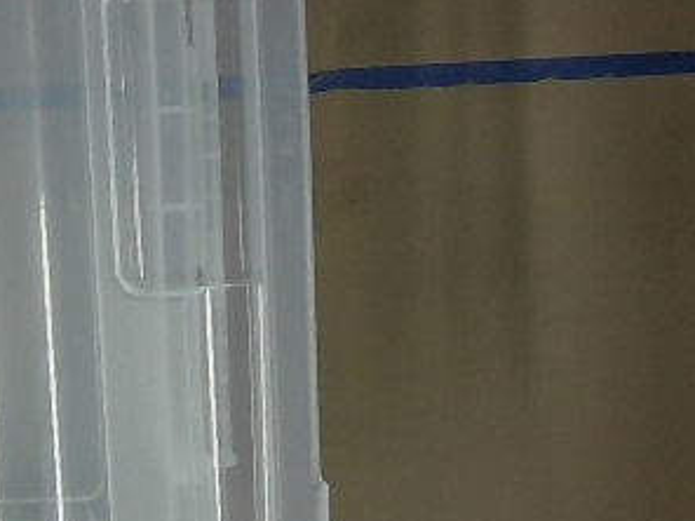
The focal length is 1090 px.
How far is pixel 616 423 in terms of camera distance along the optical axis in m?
0.512

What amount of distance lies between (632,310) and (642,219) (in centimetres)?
4.1

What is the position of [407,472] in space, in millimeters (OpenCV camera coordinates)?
(27, 96, 502)

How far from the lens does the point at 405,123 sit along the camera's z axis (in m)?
0.483

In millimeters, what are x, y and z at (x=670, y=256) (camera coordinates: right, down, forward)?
(142, -2, 506)

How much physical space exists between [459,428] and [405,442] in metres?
0.025

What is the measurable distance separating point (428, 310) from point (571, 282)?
65mm

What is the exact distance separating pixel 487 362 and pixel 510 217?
0.217 ft

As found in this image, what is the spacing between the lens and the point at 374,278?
490mm

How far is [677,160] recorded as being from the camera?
50.1cm

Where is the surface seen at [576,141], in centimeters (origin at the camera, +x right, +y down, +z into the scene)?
(9.9, -5.2, 49.4)

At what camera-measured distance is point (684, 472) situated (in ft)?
1.703

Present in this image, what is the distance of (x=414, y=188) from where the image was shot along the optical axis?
1.599 feet

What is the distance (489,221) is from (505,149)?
33mm

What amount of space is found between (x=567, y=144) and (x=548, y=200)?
0.026 metres

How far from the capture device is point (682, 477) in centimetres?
51.9

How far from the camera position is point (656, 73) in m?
0.495

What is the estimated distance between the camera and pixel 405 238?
48.9 cm
